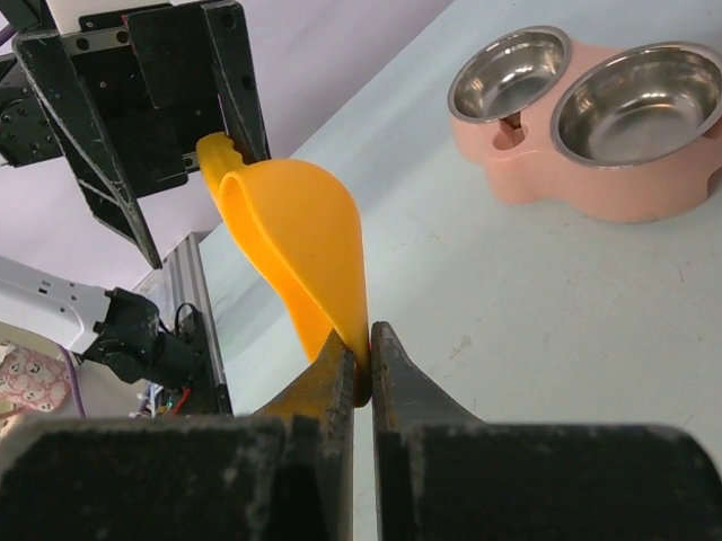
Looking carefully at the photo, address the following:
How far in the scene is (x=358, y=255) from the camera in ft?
0.492

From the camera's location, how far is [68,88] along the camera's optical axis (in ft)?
0.773

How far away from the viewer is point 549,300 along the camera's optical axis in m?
0.406

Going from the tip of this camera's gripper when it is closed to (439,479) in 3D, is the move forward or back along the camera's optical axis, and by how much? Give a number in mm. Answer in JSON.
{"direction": "back", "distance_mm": 118}

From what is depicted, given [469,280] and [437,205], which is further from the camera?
[437,205]

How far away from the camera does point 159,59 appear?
10.46 inches

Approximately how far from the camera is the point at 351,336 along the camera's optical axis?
0.412ft

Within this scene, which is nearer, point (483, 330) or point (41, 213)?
point (483, 330)

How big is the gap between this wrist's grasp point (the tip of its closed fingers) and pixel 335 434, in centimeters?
7.9

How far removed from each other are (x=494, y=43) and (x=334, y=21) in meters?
0.318

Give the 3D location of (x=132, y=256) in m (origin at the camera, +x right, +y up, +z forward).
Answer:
(-0.411, 0.025, 0.875)

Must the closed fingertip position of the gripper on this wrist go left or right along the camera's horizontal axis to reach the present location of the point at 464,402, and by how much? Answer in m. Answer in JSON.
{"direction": "right", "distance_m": 0.085}

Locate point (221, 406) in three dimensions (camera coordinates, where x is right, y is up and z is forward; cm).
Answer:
(-16.7, -16.4, 58.4)

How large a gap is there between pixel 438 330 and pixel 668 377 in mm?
190

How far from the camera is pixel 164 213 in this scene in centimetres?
84.4

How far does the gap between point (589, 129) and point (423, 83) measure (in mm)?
306

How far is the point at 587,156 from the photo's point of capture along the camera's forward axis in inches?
17.14

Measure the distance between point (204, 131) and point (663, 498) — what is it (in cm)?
31.0

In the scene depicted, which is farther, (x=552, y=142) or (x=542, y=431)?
(x=552, y=142)

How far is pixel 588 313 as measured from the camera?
380 millimetres

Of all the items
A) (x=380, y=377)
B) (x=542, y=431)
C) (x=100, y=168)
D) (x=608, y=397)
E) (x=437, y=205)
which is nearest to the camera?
(x=542, y=431)

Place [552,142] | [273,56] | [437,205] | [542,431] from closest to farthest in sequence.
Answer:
[542,431] → [552,142] → [437,205] → [273,56]

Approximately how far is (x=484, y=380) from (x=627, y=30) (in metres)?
0.407

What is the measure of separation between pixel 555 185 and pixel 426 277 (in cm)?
15.1

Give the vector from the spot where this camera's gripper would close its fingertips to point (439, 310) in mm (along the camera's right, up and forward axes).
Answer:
(75, -21, 319)

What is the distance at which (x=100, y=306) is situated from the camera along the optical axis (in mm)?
543

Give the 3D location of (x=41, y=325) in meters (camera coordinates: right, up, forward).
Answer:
(-0.336, -0.058, 0.509)
